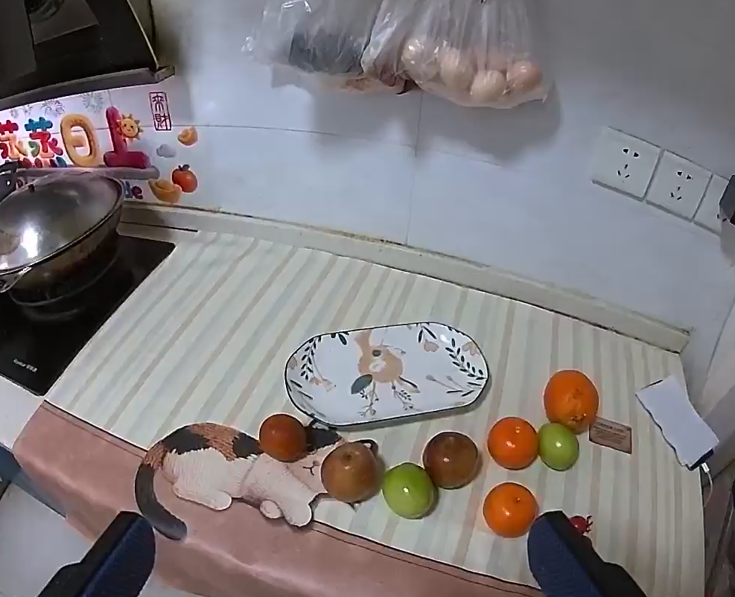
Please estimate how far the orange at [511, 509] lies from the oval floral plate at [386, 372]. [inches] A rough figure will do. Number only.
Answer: 10
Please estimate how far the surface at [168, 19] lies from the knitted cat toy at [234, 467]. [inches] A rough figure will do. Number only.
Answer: 28
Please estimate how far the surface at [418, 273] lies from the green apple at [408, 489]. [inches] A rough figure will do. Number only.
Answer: 17
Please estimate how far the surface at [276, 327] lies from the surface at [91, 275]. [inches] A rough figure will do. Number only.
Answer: 14
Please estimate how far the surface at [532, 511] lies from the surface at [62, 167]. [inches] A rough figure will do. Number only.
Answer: 46
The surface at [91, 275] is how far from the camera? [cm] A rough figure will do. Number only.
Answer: 69
